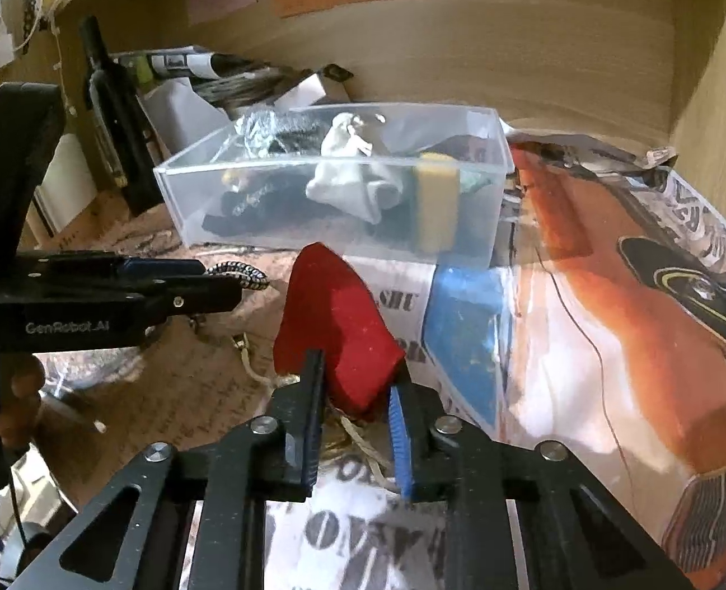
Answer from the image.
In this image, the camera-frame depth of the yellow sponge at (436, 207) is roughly 19.2 cm.
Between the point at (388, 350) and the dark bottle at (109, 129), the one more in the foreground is the point at (388, 350).
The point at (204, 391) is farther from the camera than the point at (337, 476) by 3.7 cm.
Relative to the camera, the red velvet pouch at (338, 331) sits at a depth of 12.2 cm.
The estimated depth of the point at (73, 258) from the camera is 14.3 cm.
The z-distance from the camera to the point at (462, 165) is 17.0 cm.
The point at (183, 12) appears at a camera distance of 37.1 cm.
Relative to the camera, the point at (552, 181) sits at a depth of 29.9 cm.
